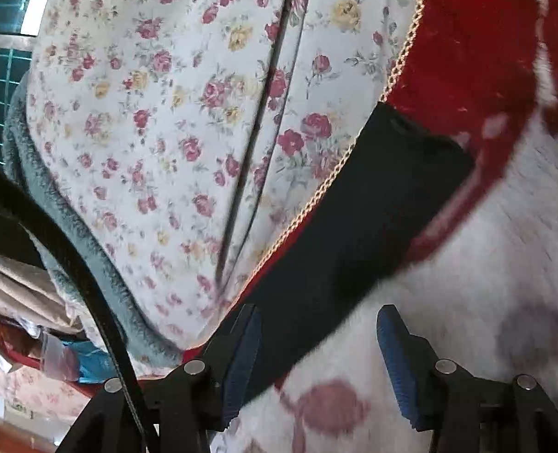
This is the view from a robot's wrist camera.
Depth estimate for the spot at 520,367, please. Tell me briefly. Close to 2.2 inches.
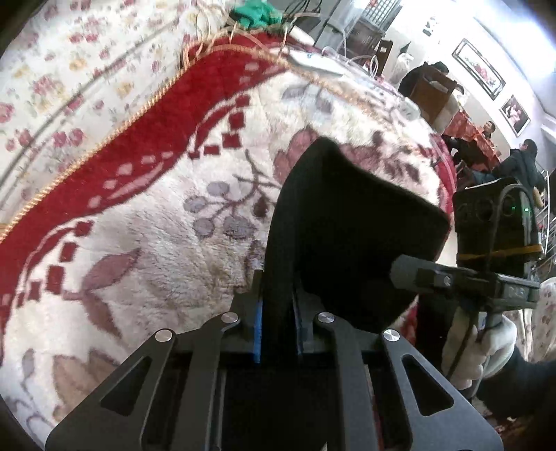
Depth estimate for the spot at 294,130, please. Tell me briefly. Close to 10.0 inches.
